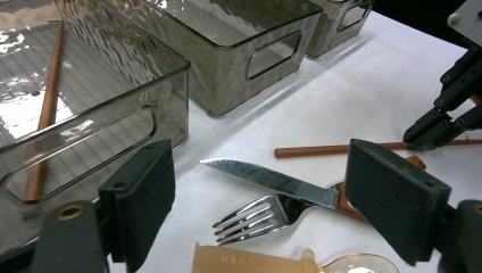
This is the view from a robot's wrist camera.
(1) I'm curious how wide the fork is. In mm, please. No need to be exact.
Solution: 22 mm
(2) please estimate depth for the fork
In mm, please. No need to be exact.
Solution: 168 mm
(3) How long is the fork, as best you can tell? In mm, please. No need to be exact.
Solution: 70 mm
